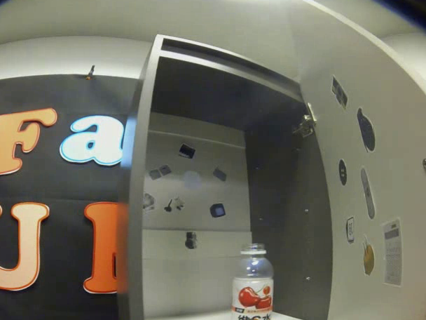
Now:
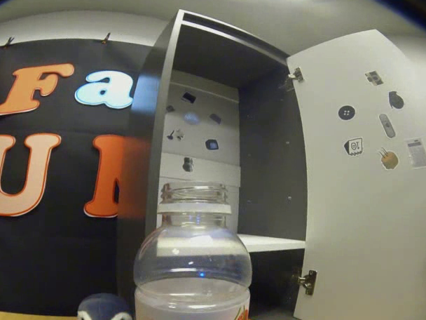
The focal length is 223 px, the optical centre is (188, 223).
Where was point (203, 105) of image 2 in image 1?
[203, 159]
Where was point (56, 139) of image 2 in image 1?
[44, 209]
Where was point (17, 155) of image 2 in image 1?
[6, 227]
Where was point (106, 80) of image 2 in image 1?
[94, 128]
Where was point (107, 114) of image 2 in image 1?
[97, 173]
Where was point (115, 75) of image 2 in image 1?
[103, 121]
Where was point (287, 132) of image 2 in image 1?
[306, 194]
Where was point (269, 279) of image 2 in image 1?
out of view
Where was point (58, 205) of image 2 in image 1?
[56, 282]
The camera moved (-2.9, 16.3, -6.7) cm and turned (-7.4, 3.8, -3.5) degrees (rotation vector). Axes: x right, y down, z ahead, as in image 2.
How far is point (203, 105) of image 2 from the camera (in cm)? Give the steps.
Match in image 1: (203, 159)
Lens distortion: too large to triangulate
Estimated depth ≈ 67.6 cm
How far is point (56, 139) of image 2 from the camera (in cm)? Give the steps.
Match in image 1: (44, 209)
Lens distortion: too large to triangulate
Estimated depth ≈ 59.3 cm
